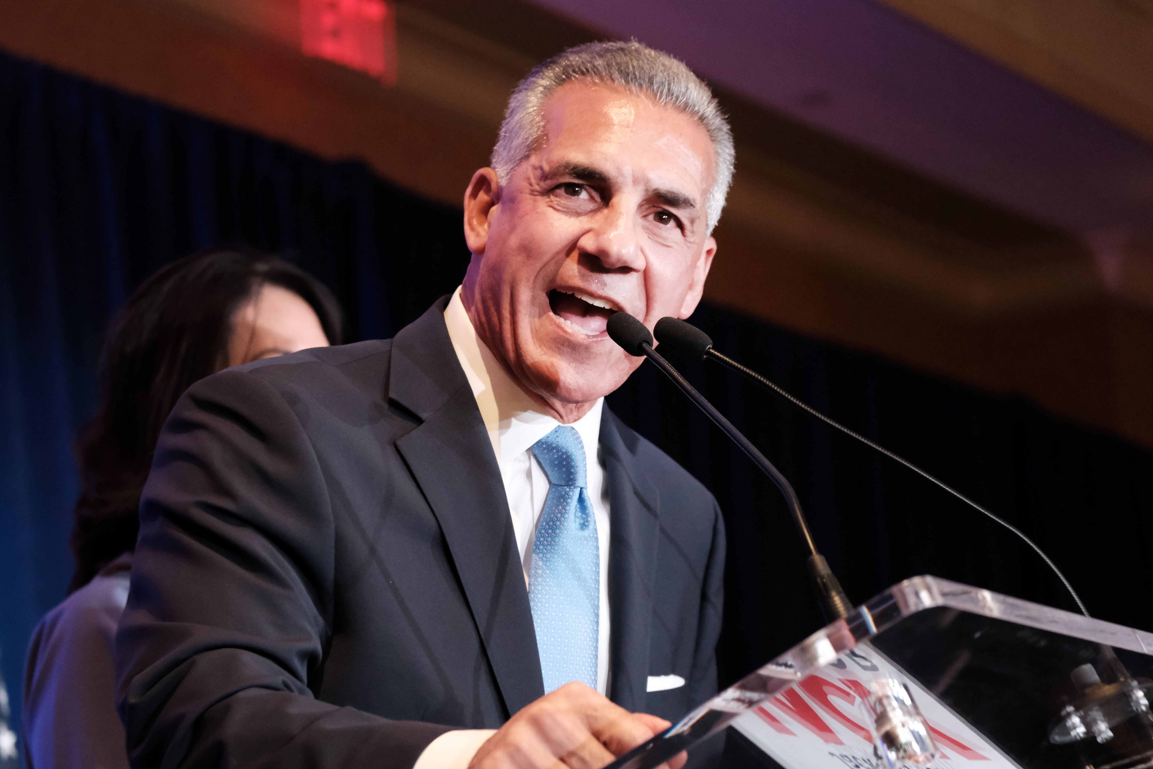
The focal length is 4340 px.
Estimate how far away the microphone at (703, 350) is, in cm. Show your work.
Opposite edges: (658, 323), (1069, 583)
Real span across the view ≈ 28.1 cm
Span in pixels = √((1069 − 658)² + (583 − 323)²) = 486 px
Distance from the camera = focal length × real span / span in pixels = 4340 × 28.1 / 486 = 250.9 cm
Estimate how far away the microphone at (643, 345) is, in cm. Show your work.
Opposite edges: (623, 311), (851, 612)
Real span across the view ≈ 21.2 cm
Span in pixels = √((851 − 623)² + (612 − 311)²) = 378 px
Distance from the camera = focal length × real span / span in pixels = 4340 × 21.2 / 378 = 243.4 cm
